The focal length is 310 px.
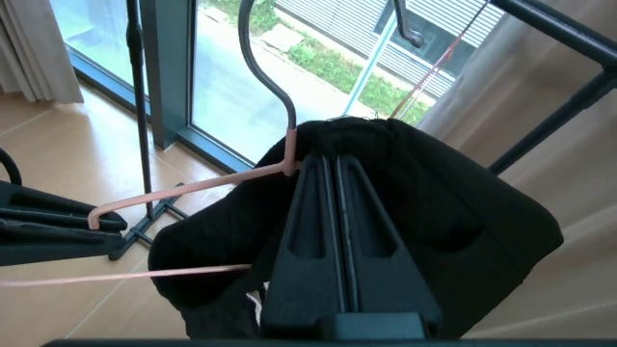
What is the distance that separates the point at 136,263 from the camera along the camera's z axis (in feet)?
3.58

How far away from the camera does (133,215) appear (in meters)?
1.18

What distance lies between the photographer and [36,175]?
1.13 metres

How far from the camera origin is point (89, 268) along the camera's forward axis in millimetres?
1032
